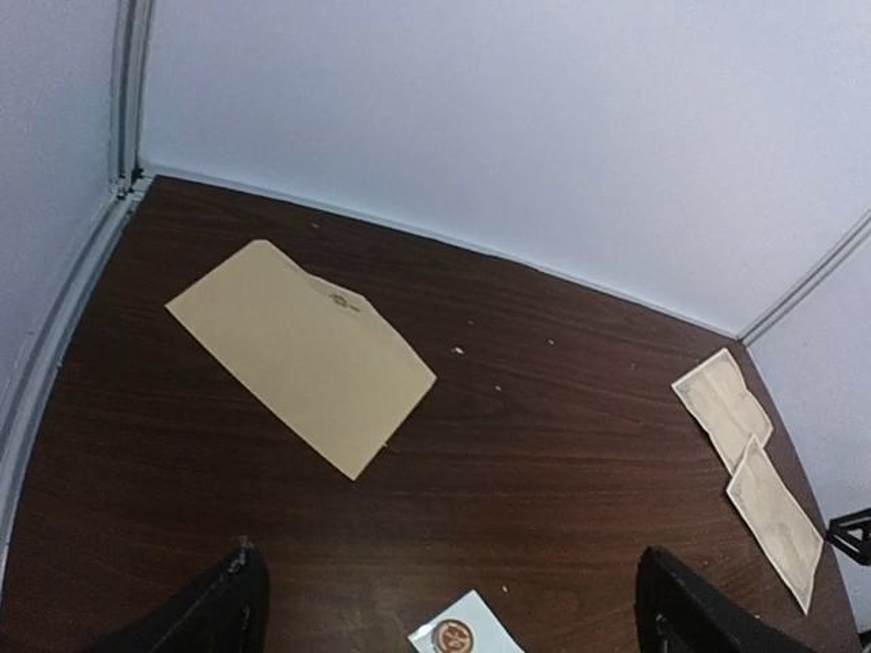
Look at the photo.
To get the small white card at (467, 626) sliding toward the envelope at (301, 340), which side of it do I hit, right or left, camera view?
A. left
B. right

B.

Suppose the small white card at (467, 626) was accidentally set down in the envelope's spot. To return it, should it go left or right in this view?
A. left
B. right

B.

